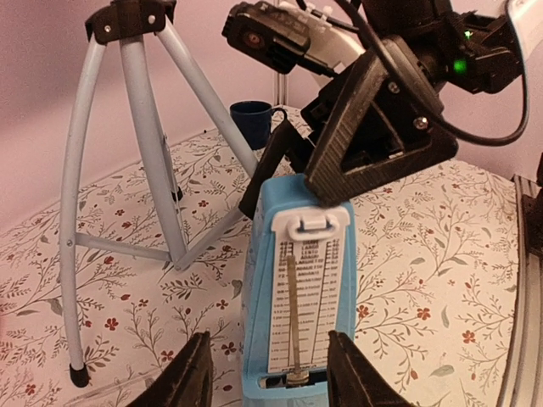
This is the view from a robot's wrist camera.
Length of the straight line joining pixel x=142, y=10 and pixel x=99, y=153 (centimetres)? Leave out the unit.
45.5
Would you say pixel x=266, y=108 is behind pixel x=92, y=209, depth-wise, from the camera's view? Yes or no?
yes
Which one is closer up, pixel x=142, y=10 or pixel x=470, y=86?
pixel x=142, y=10
Tell me if pixel x=271, y=147 is nearer to the camera than 13 centimeters. Yes or no?
no
